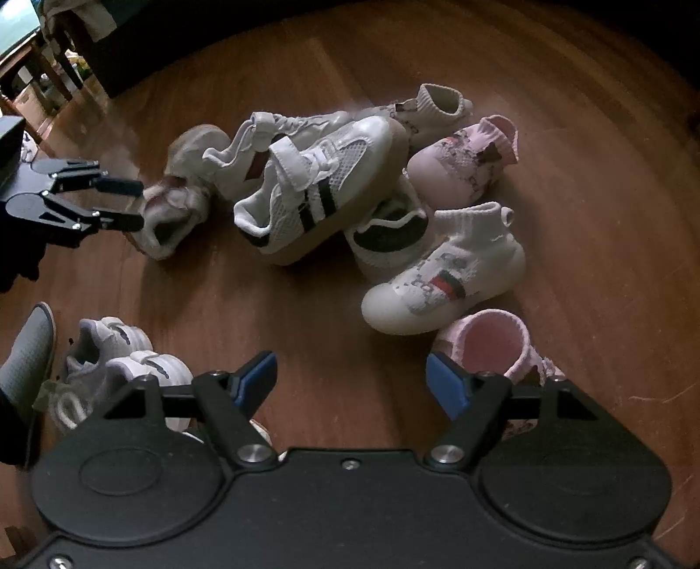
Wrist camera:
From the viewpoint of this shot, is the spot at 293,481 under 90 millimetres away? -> yes
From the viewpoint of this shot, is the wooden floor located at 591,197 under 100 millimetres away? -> no
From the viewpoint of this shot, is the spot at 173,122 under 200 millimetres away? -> no
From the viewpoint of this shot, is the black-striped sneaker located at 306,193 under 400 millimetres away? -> yes
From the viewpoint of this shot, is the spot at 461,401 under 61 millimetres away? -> no
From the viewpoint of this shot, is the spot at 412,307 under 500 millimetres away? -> yes
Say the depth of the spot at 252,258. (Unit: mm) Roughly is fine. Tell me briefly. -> The z-distance from the camera to the spot at 252,258 is 320 millimetres.
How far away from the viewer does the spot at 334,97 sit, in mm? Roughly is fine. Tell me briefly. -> The distance between the lens and the spot at 334,97 is 418 millimetres.
